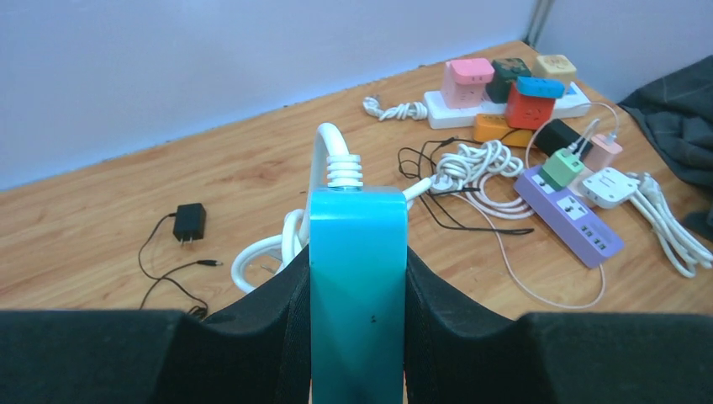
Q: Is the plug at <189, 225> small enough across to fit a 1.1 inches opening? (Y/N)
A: N
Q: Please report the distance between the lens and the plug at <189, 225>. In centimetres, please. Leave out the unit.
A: 50.6
